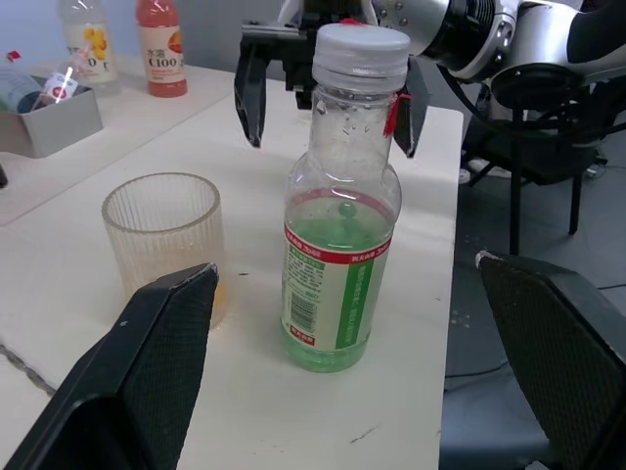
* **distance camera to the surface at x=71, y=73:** 478 millimeters
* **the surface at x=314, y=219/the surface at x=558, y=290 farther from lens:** the surface at x=314, y=219
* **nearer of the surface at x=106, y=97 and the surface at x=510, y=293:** the surface at x=510, y=293
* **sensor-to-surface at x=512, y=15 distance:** 288 millimeters
